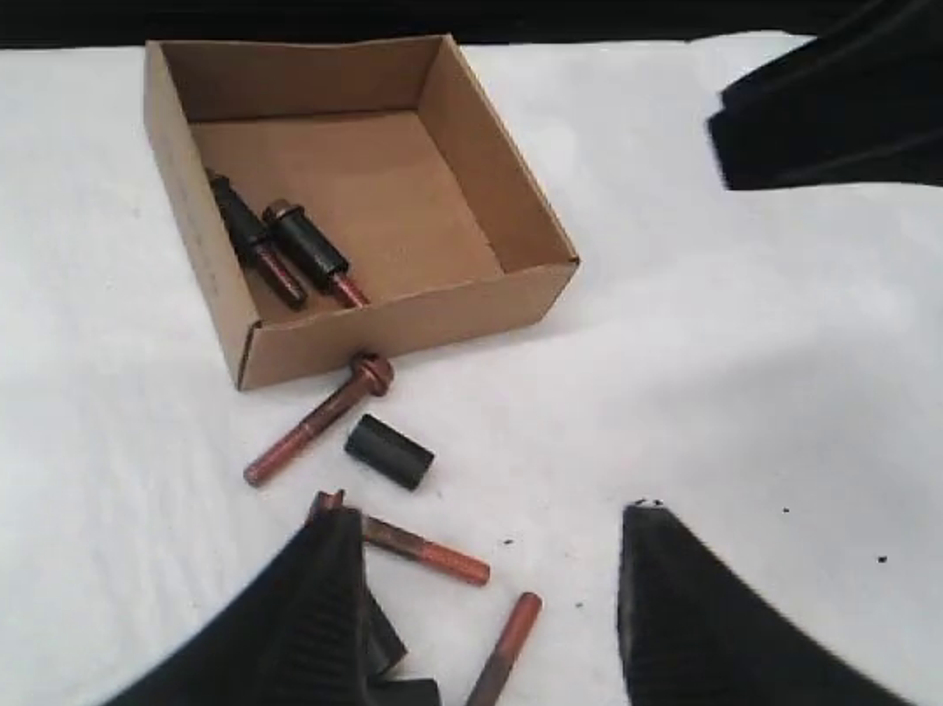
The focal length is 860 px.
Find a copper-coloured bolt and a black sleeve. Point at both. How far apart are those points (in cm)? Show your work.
Copper-coloured bolt: pixel (426, 553), depth: about 32.8 cm
Black sleeve: pixel (387, 455), depth: about 34.2 cm
Offset across the image: about 3.9 cm
Depth offset = 34.2 - 32.8 = 1.4 cm
Total distance = sqrt(offset across the image^2 + depth offset^2) = sqrt(3.9^2 + 1.4^2) = 4.1 cm
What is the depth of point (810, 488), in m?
0.421
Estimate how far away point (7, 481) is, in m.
0.305
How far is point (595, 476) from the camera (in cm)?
38.5
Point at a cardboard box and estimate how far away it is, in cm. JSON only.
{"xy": [394, 313], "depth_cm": 34.9}
